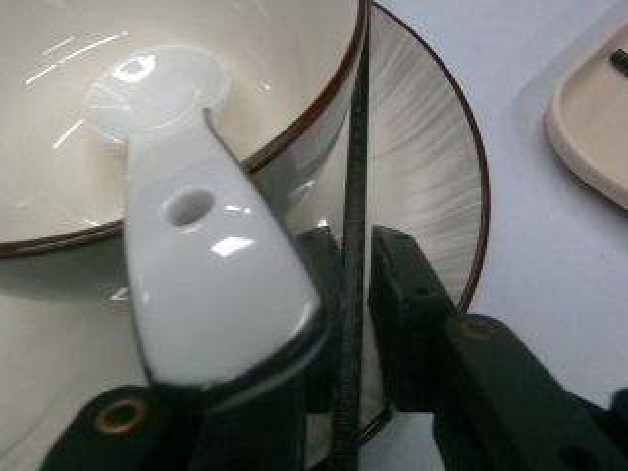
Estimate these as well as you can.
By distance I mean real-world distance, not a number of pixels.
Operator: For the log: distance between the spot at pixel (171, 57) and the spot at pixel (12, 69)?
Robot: about 4.3 cm
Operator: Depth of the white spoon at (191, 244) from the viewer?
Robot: about 4.5 cm
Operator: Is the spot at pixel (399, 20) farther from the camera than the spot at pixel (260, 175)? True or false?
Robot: true
